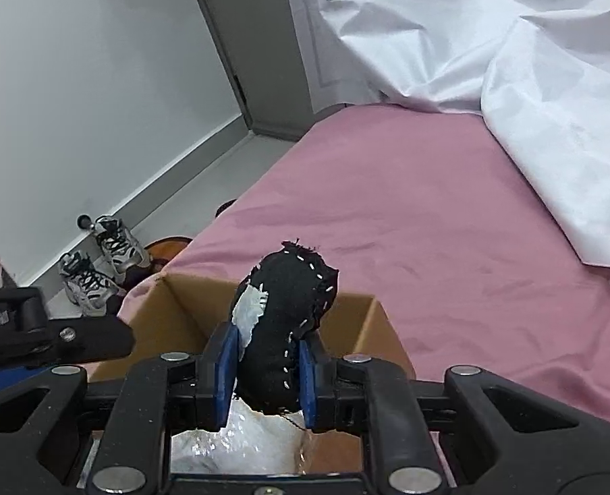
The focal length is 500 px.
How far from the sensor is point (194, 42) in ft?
4.649

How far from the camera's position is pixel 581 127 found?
42.0 centimetres

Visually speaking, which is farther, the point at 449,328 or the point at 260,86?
the point at 260,86

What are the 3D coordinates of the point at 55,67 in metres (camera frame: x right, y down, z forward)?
(-0.641, -0.460, 1.126)

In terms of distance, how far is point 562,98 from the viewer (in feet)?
1.496

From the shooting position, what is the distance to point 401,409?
0.080m

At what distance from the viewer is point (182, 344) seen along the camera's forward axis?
0.329m

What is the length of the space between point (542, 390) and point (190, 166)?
1393 mm

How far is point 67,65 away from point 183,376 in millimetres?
1306

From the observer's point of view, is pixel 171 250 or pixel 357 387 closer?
pixel 357 387

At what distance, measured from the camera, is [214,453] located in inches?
10.17

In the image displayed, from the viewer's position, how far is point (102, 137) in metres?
1.293

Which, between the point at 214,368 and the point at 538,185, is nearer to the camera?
the point at 214,368

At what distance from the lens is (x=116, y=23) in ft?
3.976

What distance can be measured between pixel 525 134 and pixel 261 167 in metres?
1.117

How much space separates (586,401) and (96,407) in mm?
265

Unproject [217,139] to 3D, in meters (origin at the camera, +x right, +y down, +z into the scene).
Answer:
(-0.279, -0.345, 1.574)

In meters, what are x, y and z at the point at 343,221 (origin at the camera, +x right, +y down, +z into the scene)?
(0.034, -0.023, 0.438)

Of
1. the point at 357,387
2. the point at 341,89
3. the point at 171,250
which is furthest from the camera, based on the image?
the point at 171,250

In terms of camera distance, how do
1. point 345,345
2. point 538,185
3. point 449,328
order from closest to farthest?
point 345,345 < point 449,328 < point 538,185

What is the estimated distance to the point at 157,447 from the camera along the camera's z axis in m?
0.064

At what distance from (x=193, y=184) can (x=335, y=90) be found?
33.31 inches

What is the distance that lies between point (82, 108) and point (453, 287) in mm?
1187
